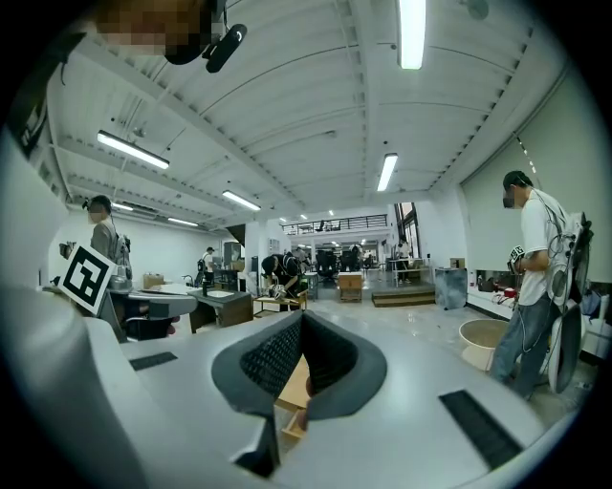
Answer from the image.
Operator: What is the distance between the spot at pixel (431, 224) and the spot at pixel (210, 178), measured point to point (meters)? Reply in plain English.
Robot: That's roughly 5.53 meters.
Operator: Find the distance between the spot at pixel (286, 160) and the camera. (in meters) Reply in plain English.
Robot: That's 2.31 meters.
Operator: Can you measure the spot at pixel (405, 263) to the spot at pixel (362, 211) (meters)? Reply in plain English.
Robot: Looks like 2.39 meters.
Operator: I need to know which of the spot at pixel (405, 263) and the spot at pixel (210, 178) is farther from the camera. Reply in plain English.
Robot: Probably the spot at pixel (405, 263).
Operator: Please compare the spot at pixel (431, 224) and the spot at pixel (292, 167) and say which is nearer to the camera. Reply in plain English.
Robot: Going with the spot at pixel (292, 167).
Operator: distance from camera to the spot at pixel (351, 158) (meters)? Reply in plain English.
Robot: Somewhere near 2.24 meters.
